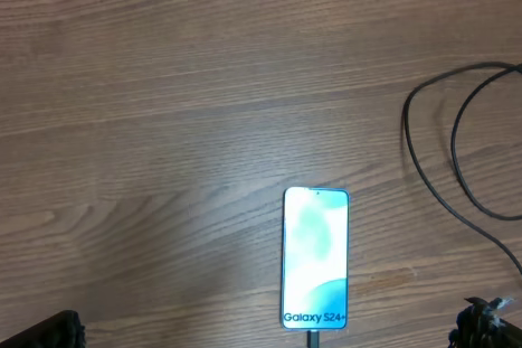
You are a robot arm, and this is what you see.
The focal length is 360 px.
In camera coordinates, the phone has a depth of 41.1 cm.
The estimated width of the phone is 7.4 cm.
The longest side of the phone is approximately 15.8 cm.
